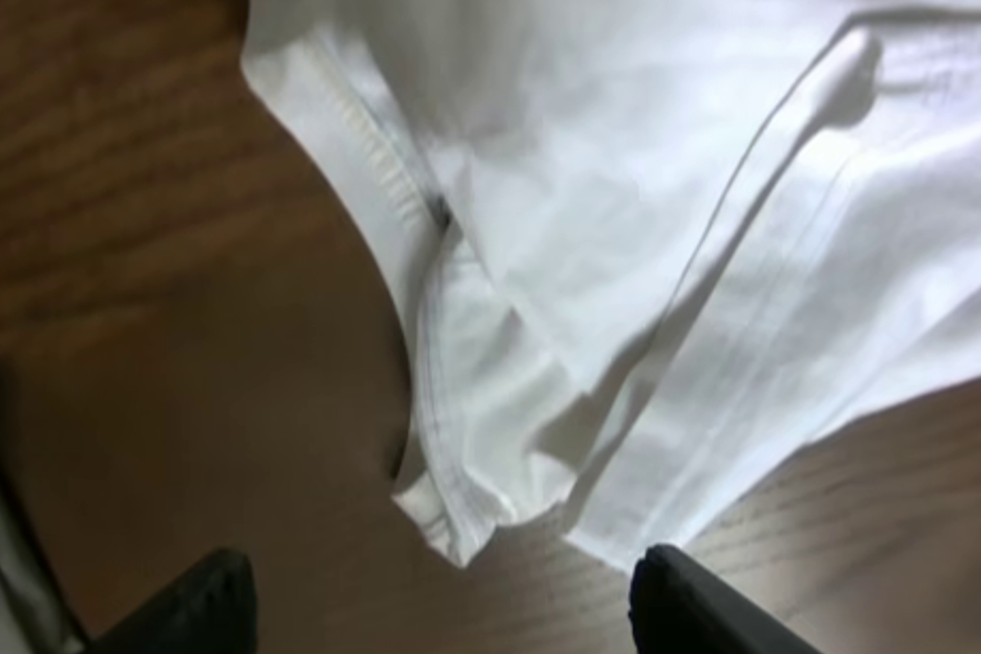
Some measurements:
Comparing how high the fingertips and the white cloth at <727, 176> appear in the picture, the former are lower.
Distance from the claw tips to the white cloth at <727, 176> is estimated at 16 centimetres.
